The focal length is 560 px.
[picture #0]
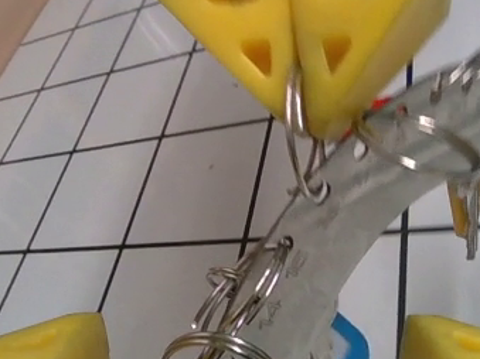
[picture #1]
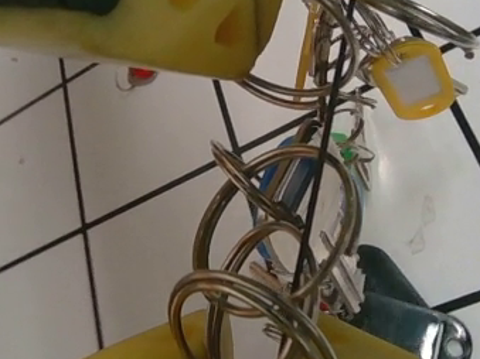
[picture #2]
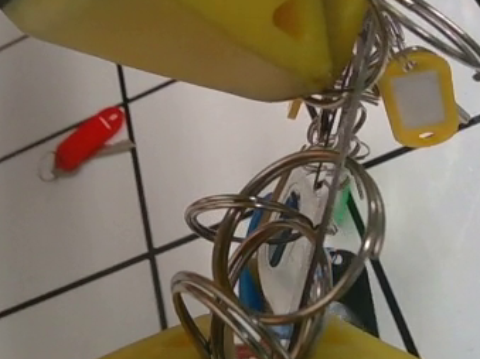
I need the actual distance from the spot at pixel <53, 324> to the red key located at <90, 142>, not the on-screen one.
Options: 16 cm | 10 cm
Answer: 10 cm
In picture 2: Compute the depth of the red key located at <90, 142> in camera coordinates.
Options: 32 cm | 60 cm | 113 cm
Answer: 32 cm
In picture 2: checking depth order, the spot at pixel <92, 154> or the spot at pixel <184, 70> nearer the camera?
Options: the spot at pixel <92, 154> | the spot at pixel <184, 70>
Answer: the spot at pixel <184, 70>
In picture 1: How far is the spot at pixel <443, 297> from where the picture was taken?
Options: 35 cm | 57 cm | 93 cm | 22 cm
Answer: 22 cm
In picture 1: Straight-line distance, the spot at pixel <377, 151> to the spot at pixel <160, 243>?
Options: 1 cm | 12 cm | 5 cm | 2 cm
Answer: 12 cm
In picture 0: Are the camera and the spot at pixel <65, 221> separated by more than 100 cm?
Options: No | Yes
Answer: No
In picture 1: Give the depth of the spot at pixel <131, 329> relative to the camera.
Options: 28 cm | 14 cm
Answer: 28 cm
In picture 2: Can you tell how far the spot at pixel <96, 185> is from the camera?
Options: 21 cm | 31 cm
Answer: 31 cm
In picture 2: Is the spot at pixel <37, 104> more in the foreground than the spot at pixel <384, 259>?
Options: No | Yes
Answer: No
